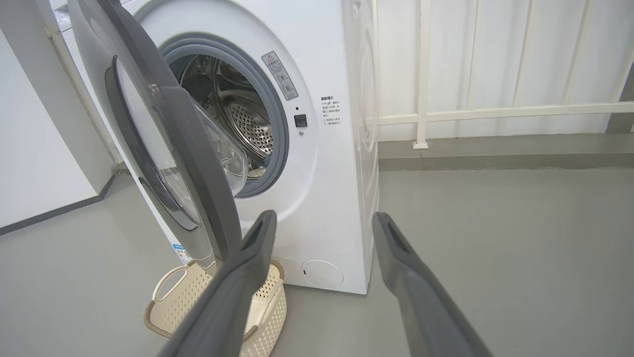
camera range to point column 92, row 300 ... 71.8cm
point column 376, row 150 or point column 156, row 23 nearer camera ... point column 156, row 23
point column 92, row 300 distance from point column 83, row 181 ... 83.9cm
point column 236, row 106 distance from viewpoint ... 75.0cm
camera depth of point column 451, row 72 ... 97.6cm
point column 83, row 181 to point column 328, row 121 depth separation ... 85.8cm
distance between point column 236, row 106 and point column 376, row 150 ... 44.7cm
